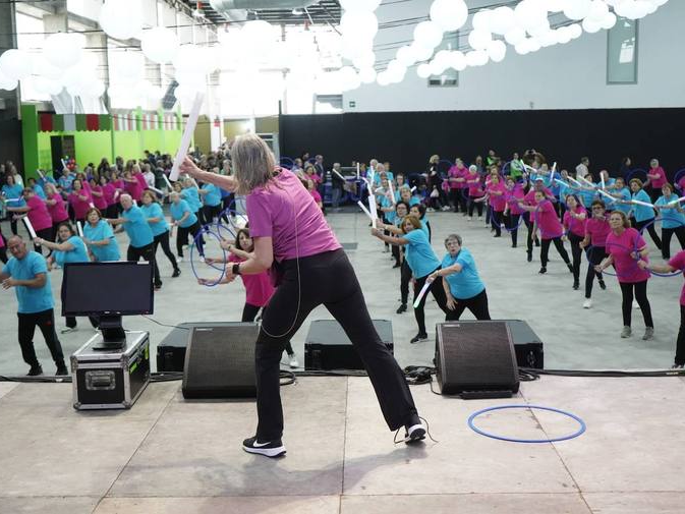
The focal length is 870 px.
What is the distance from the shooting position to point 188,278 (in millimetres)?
15636

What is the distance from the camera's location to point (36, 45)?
2628cm

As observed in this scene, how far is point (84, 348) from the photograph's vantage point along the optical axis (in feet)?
18.8

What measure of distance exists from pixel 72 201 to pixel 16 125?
7.67 metres

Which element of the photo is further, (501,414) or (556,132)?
(556,132)

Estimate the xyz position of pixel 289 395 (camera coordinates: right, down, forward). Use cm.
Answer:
(-35, 91, 569)

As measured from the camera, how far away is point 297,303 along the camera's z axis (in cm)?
447

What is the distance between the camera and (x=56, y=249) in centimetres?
1091

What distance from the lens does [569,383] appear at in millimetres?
5771

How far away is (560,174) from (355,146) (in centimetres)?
1020

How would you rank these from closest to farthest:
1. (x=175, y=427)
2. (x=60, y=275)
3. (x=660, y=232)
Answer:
(x=175, y=427)
(x=60, y=275)
(x=660, y=232)

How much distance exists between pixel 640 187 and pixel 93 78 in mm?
10976

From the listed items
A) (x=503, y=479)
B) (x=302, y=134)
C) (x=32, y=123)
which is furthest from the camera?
(x=302, y=134)

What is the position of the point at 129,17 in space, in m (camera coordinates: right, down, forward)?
(-2.58, -2.90, 10.55)

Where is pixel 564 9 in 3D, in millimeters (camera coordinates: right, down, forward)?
(3027, -3374, 11777)

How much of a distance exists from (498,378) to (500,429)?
2.00ft

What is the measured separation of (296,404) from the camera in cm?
551

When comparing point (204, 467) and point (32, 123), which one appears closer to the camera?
point (204, 467)

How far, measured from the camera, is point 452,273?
9.19 m

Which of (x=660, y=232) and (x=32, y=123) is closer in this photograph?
(x=660, y=232)

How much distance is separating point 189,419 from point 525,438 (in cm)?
200

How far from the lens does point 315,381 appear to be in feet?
19.6

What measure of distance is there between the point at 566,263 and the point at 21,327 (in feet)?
31.8
